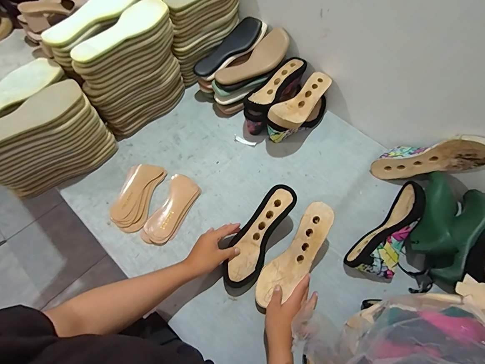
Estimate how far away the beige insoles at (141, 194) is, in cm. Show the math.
Edges: (150, 164), (121, 230)
Actual size: about 17.5 cm
Size in pixels = sqrt((150 - 121)^2 + (230 - 164)^2) = 72 px
Focal length: about 270 px
Distance = focal length * actual size / size in pixels = 270 * 17.5 / 72 = 65.6 cm
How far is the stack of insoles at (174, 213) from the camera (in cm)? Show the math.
Edges: (190, 178), (152, 243)
Actual size: about 17.7 cm
Size in pixels = sqrt((190 - 152)^2 + (243 - 178)^2) = 75 px
Distance = focal length * actual size / size in pixels = 270 * 17.7 / 75 = 63.7 cm
